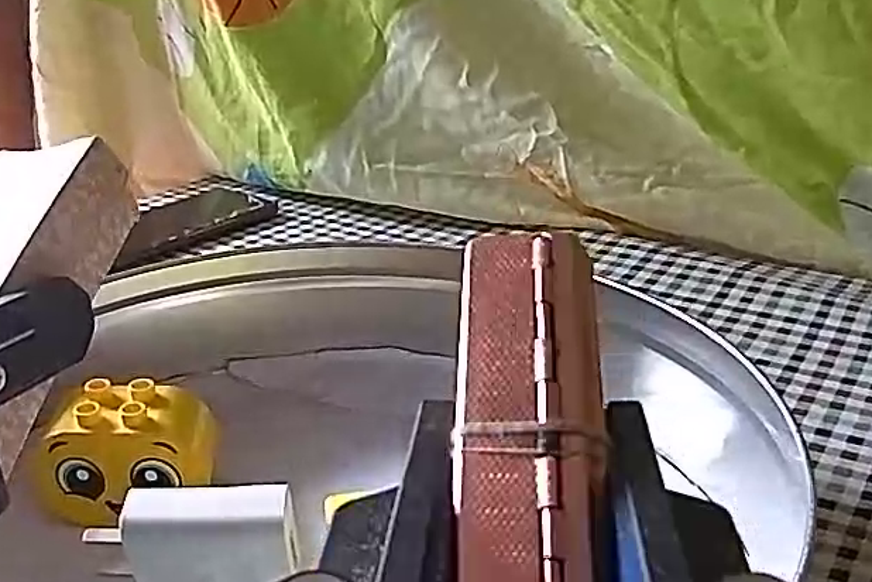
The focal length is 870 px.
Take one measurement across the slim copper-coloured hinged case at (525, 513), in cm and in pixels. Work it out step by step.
True size ≈ 1.7 cm
Endpoints: (456, 513), (603, 513)
Size in pixels = 603 - 456 = 147 px
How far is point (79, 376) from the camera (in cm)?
29.7
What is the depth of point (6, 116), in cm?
70.6
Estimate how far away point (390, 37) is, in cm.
55.0
